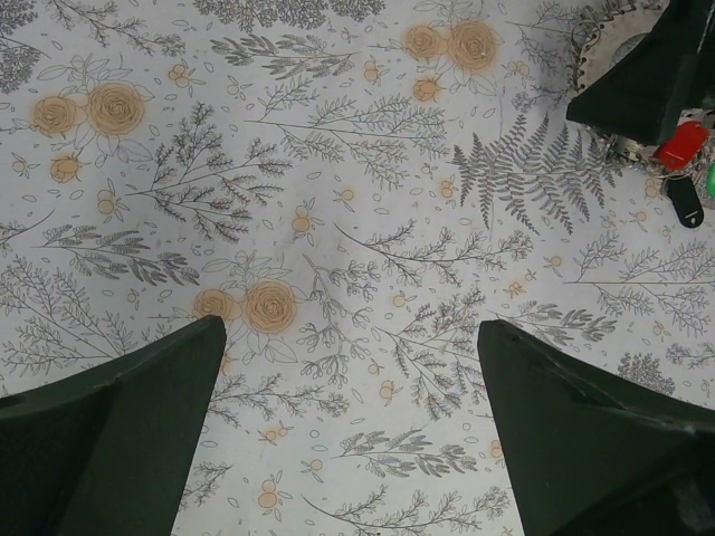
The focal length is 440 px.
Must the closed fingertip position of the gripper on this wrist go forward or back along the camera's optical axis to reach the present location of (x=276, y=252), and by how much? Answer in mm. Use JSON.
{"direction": "forward", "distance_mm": 172}

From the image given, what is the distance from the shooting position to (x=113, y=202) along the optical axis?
1.009 feet

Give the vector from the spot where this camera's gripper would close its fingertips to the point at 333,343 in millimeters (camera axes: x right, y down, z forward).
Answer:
(-16, 33, 174)

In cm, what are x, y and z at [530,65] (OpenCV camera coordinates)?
(14.1, -17.3, 35.7)

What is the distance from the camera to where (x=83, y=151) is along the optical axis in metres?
0.306

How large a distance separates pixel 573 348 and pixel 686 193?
0.167 m

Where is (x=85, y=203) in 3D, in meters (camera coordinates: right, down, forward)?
(-0.195, -0.050, 0.305)

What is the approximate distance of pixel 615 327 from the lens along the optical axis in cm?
35.5

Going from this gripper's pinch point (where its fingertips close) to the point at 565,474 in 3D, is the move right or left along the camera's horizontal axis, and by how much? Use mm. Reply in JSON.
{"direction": "right", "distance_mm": 47}

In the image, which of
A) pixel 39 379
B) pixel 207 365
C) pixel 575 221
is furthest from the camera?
pixel 575 221

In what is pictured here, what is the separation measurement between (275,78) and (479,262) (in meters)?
0.212

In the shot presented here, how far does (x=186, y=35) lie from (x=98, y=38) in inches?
2.40

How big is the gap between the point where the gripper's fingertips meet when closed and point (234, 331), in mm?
189

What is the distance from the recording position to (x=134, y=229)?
1.013ft

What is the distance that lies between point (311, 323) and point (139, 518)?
0.755ft

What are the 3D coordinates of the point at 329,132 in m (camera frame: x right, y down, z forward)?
(-0.024, -0.108, 0.331)

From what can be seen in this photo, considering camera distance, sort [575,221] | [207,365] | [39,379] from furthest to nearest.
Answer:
[575,221] → [39,379] → [207,365]

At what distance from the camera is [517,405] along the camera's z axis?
11.7 centimetres

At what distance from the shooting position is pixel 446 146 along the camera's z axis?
1.126 ft

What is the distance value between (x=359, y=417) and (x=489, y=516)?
130mm

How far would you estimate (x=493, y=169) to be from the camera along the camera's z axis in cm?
34.8

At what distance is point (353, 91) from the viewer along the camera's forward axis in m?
0.335

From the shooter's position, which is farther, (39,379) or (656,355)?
(656,355)

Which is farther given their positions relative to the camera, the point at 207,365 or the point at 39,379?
the point at 39,379

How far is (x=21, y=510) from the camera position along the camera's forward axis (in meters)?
0.064

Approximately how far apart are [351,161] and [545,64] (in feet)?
0.611
